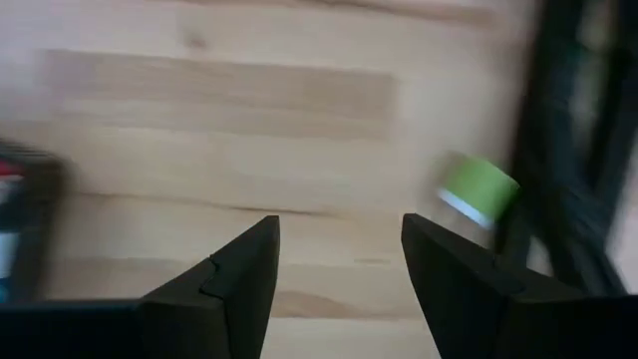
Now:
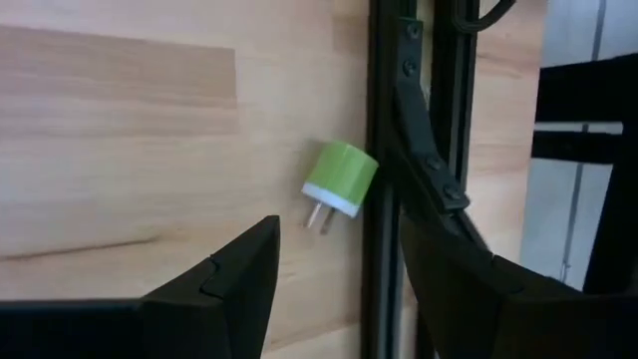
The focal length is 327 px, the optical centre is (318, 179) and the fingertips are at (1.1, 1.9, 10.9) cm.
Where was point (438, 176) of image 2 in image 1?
[577, 205]
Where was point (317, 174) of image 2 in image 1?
[453, 184]
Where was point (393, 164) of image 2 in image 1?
[534, 189]
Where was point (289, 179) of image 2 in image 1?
[430, 183]
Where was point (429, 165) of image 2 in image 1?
[570, 192]
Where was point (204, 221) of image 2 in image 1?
[357, 206]
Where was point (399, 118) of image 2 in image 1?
[542, 146]
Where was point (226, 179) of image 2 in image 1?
[378, 176]
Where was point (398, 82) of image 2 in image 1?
[548, 110]
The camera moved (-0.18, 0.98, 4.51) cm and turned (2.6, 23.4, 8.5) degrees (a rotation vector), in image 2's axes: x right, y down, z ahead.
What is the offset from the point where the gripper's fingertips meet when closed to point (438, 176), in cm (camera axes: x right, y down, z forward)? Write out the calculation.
In image 1: (577, 205)
Lens distortion: small, but the shift is too small to rely on once the turn is undone
Depth ≈ 16.9 cm
Right of the camera = (x - centre x) · depth / focal length = (438 - 318) · 16.9 / 327 = 6.2 cm
Down from the camera = (y - centre y) · depth / focal length = (176 - 179) · 16.9 / 327 = -0.2 cm
Offset = (right, down, depth) - fingertips = (6.2, -0.2, 16.9) - (1.1, 1.9, 10.9) = (5.1, -2.1, 6.0) cm
Between the fingers? no
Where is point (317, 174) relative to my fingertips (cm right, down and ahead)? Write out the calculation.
In image 1: (453, 184)
Lens distortion: small
Corrected for the turn = (453, 184) rotated by (-2.6, -23.4, -8.5) degrees = (313, 189)
Parallax in y = 189 - 174 = 15 px
Pixels from centre = 189 - 179 = 10 px
Depth = (focal length · move down - pixels from centre · move ahead) / parallax = (327 · 0.98 - 10 · 4.51) / 15 = (320.46 - 45.1) / 15 = 275.36 / 15 = 18.4 cm
Right of the camera = (x - centre x) · depth / focal length = (317 - 318) · 18.4 / 327 = -0.1 cm
Down from the camera = (y - centre y) · depth / focal length = (174 - 179) · 18.4 / 327 = -0.3 cm
Offset = (right, down, depth) - fingertips = (-0.1, -0.3, 18.4) - (1.1, 1.9, 10.9) = (-1.2, -2.2, 7.5) cm
Between the fingers? no
